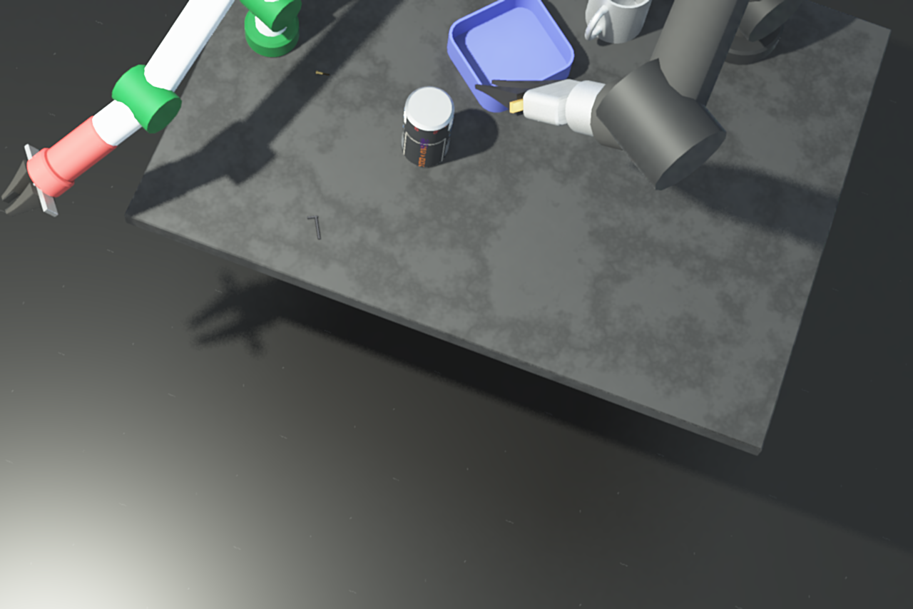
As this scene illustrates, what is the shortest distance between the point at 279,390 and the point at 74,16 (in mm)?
808

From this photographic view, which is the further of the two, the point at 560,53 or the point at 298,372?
the point at 298,372

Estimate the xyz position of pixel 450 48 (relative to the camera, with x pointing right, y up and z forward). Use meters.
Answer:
(-0.009, 0.364, 2.439)

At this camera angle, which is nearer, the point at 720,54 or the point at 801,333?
the point at 720,54

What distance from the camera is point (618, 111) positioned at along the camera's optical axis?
1844 mm

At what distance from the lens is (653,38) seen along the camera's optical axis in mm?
2495

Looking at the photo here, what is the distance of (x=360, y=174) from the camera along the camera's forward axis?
2.385m

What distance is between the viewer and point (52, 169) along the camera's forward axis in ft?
7.042

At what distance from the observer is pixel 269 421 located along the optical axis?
9.474 feet

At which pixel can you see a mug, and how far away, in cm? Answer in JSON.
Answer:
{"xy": [615, 19], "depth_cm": 242.7}

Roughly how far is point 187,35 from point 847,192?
4.792 ft

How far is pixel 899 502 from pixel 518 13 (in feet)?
3.592

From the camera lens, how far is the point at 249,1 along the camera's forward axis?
2.348 metres

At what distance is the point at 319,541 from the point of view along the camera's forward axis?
9.260ft

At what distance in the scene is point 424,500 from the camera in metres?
2.860

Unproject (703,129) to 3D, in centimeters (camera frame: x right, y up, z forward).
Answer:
(26.2, 18.5, 182.0)

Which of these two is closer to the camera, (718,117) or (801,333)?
(718,117)

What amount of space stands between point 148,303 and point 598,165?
91.9cm
